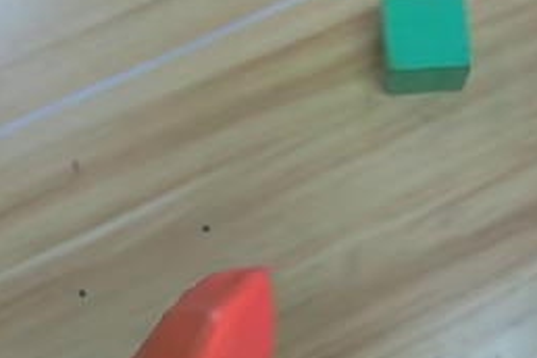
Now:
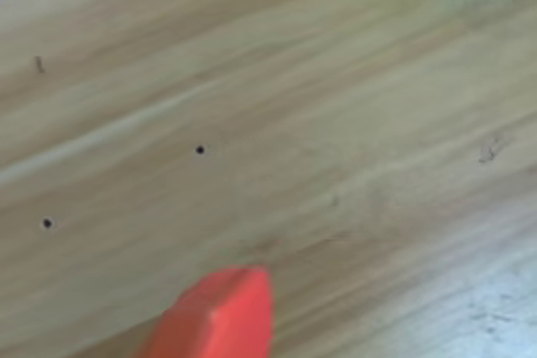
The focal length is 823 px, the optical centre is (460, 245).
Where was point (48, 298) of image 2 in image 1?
[82, 355]
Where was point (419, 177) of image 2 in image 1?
[386, 243]
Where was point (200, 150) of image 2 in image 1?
[206, 229]
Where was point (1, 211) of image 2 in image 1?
[44, 284]
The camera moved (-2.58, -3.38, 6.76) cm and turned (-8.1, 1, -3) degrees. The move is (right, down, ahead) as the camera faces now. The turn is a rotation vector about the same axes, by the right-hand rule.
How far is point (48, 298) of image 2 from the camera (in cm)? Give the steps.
Match in image 1: (82, 355)
Lens distortion: small
Without the rotation = (82, 355) rotated by (8.1, -1, 3) degrees = (65, 218)
Disparity in y = 218 - 298 = -80 px
Pixels from centre = 218 - 245 = -27 px
Depth = (focal length * move down - pixels from centre * move ahead) / disparity = (823 * (-3.38) - (-27) * 6.76) / (-80) = (-2781.74 - (-182.52)) / (-80) = -2599.22 / (-80) = 32.5 cm
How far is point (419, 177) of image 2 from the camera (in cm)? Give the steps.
Match in image 1: (386, 243)
Lens distortion: small
Without the rotation = (386, 243) rotated by (8.1, -1, 3) degrees = (374, 121)
Disparity in y = 121 - 177 = -56 px
Pixels from centre = 121 - 245 = -124 px
Depth = (focal length * move down - pixels from centre * move ahead) / disparity = (823 * (-3.38) - (-124) * 6.76) / (-56) = (-2781.74 - (-838.24)) / (-56) = -1943.5 / (-56) = 34.7 cm
